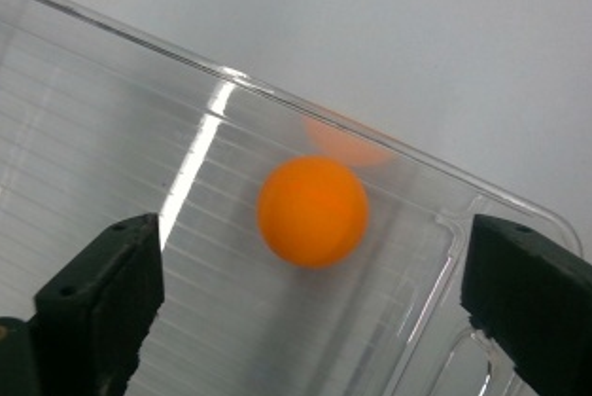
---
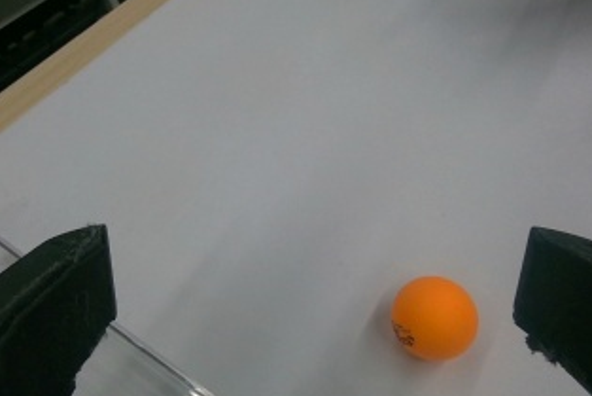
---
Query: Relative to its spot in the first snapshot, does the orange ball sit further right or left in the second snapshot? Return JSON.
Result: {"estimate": "right"}
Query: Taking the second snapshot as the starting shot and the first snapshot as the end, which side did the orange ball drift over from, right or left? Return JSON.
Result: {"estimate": "right"}
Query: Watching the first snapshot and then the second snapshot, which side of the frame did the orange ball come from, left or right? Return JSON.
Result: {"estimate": "left"}
